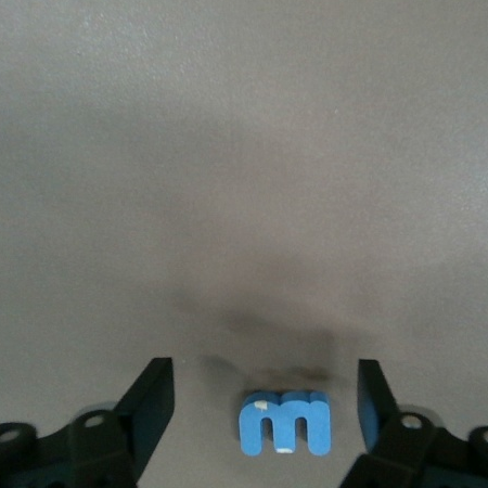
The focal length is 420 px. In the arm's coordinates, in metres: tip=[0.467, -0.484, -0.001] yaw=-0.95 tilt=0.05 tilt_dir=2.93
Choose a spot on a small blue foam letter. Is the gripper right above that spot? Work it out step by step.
Small blue foam letter: at (284, 423)
Where the gripper would land: (265, 387)
Offset right in the picture ≈ 0.008 m
Offset up in the picture ≈ -0.012 m
Picture right, in the arm's axes = (cos(yaw), sin(yaw)) = (cos(-0.95), sin(-0.95)) = (0.582, -0.813)
Picture up, in the arm's axes = (-sin(yaw), cos(yaw)) = (0.813, 0.582)
Move = offset right × picture right + offset up × picture up = 0.008 × (0.582, -0.813) + (-0.012) × (0.813, 0.582) = (-0.005, -0.013) m
Goal = tip + move = (0.467, -0.484) + (-0.005, -0.013) = (0.462, -0.497) m
Distance to move = √((-0.005)² + (-0.013)²) = 0.014 m
Lined up (within 0.02 m)? 0.014 < 0.02, so yes
